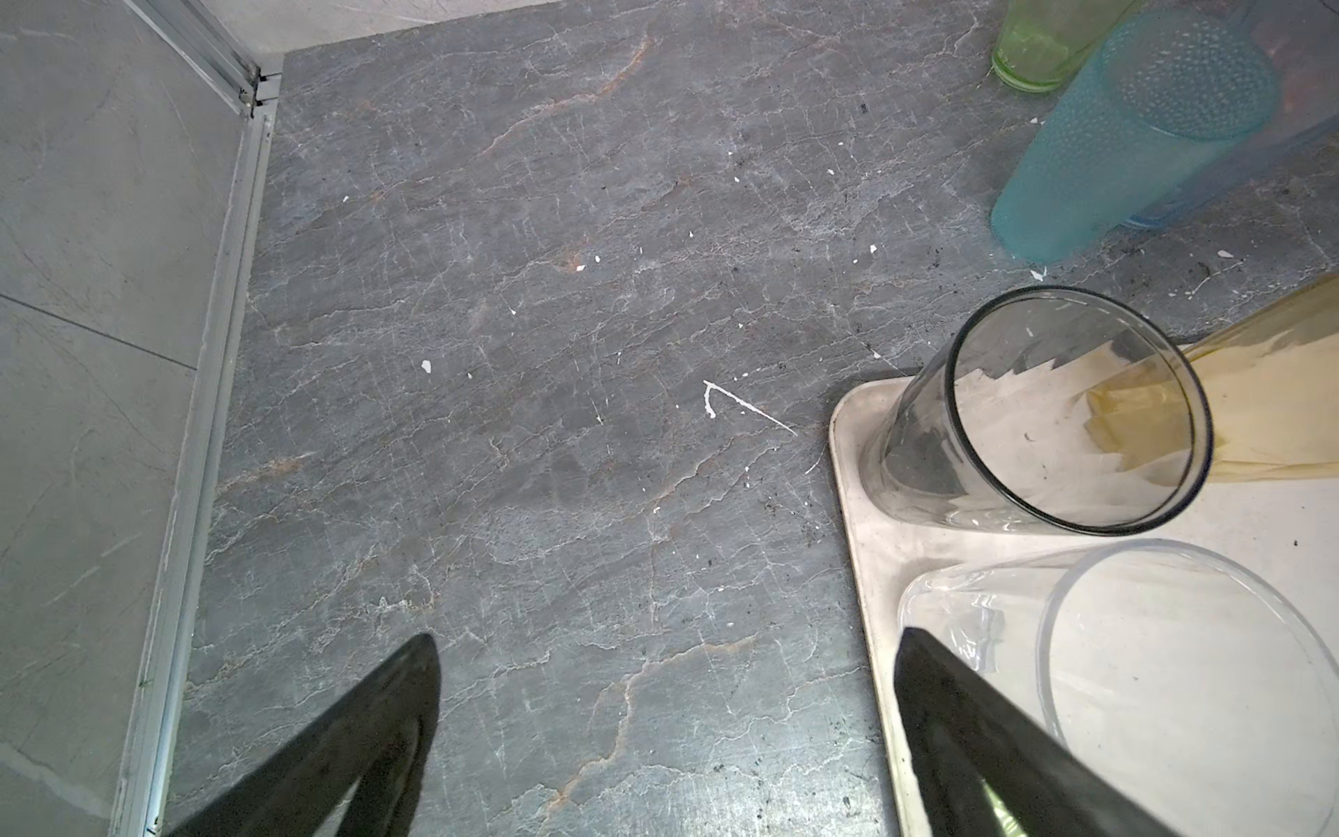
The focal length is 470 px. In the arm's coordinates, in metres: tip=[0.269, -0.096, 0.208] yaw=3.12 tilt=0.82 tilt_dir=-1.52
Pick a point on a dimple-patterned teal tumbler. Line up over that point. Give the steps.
Dimple-patterned teal tumbler: at (1174, 91)
Going straight down, the gripper lands at: (691, 610)
Offset right in the picture ≈ 0.244 m
Offset up in the picture ≈ 0.223 m
Picture right, in the arm's axes = (cos(yaw), sin(yaw)) = (cos(3.12), sin(3.12)) = (-1.000, 0.022)
Picture up, in the arm's axes = (-sin(yaw), cos(yaw)) = (-0.022, -1.000)
Move = offset right × picture right + offset up × picture up = 0.244 × (-1.000, 0.022) + 0.223 × (-0.022, -1.000) = (-0.249, -0.218) m
New position = tip + move = (0.269, -0.096) + (-0.249, -0.218) = (0.020, -0.314) m
Length of the move = √((-0.249)² + (-0.218)²) = 0.331 m
Lined up before the move (within 0.02 m)? 0.331 ≥ 0.02, so no
